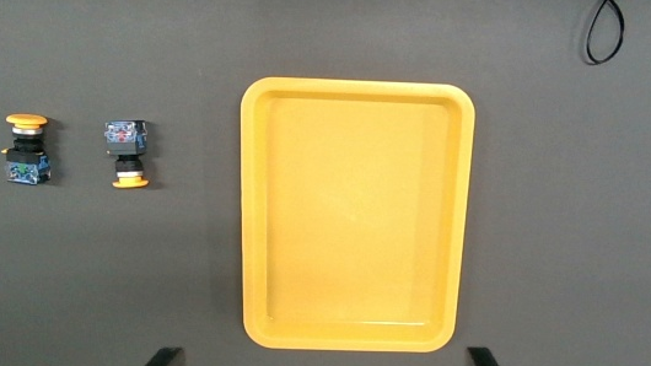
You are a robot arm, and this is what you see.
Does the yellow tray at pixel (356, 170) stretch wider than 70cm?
Nope

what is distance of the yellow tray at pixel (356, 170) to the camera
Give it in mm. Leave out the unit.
580

